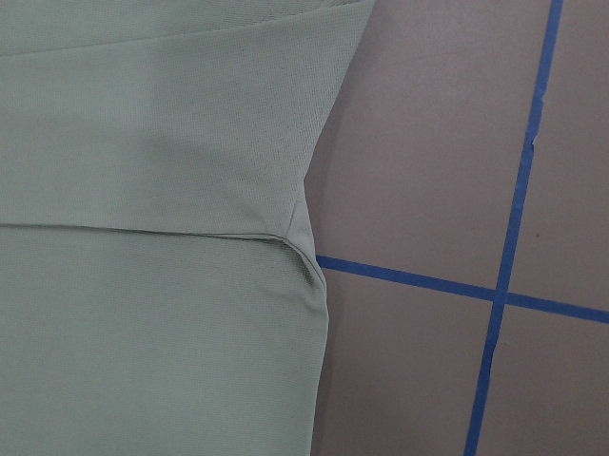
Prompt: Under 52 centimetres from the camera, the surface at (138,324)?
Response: Yes

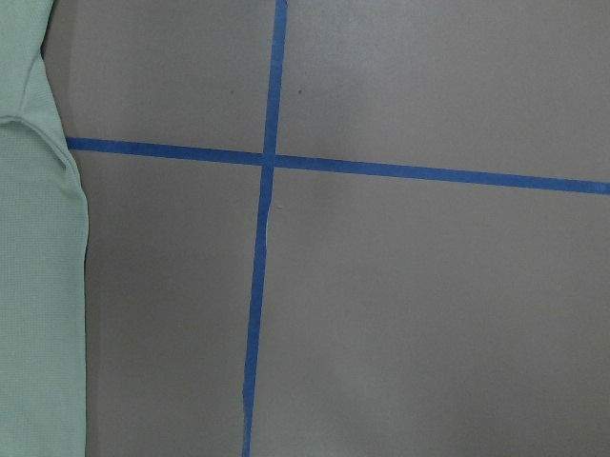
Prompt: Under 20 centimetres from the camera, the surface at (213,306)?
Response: No

